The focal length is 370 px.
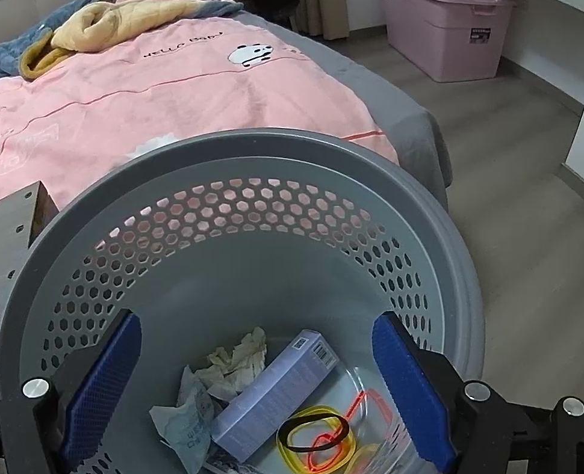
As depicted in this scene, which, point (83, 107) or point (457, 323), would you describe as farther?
point (83, 107)

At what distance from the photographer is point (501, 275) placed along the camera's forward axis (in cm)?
88.6

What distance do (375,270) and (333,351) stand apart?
15.4 cm

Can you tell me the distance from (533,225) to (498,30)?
41.06 inches

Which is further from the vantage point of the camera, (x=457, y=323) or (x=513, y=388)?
(x=513, y=388)

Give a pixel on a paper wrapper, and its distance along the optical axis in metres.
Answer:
[185,424], 0.286 metres

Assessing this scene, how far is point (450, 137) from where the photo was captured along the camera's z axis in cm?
129.2

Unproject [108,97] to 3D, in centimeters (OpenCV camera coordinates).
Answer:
(-28.7, -22.1, 50.3)

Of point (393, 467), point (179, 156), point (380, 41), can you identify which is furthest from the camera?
point (380, 41)

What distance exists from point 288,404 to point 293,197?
20.8 centimetres

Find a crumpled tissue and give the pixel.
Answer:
(235,357)

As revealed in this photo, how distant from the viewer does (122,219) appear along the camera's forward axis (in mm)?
253

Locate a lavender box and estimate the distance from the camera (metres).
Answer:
(274,399), 0.334 metres

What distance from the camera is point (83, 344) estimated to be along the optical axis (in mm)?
233

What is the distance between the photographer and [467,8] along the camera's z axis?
1.258m

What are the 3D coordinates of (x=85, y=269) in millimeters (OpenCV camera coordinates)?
(-148, 25, 237)

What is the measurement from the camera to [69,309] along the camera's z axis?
223 mm

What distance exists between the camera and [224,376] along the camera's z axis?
361 millimetres

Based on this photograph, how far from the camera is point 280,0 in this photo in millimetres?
1335

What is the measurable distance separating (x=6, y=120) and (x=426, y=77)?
1.734 metres
